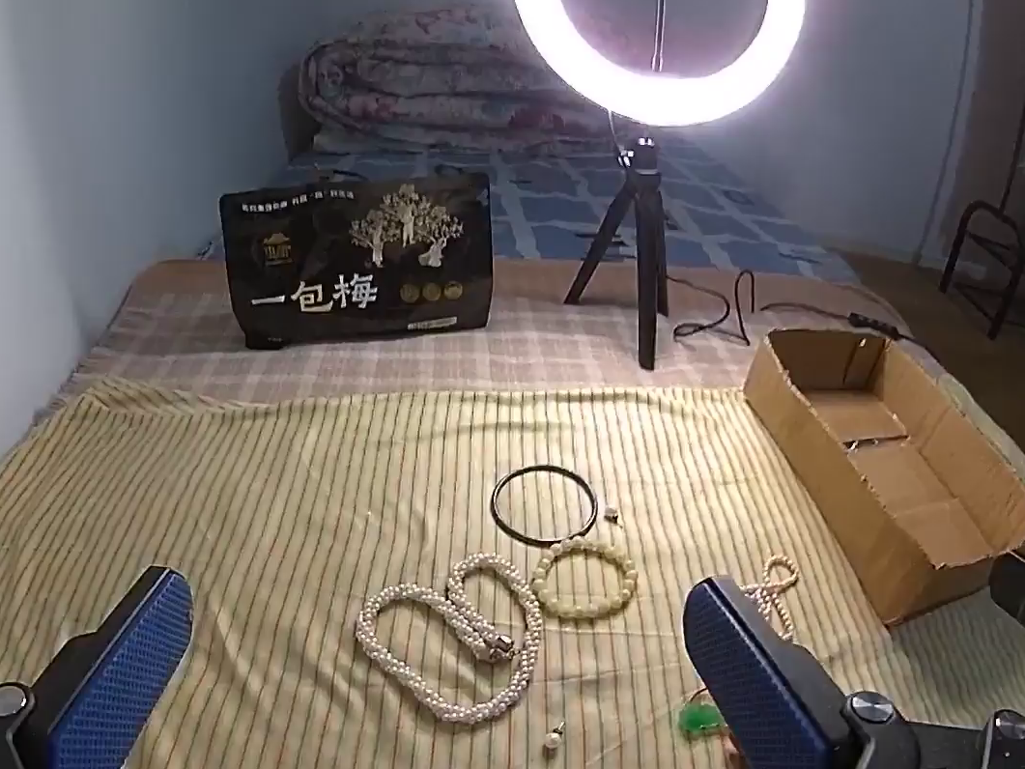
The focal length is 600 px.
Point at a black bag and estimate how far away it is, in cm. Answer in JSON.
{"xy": [341, 257], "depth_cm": 50.4}
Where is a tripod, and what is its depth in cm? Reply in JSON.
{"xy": [641, 160], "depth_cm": 46.5}
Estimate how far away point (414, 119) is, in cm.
112.1
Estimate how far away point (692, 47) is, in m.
0.391
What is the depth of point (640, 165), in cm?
46.7
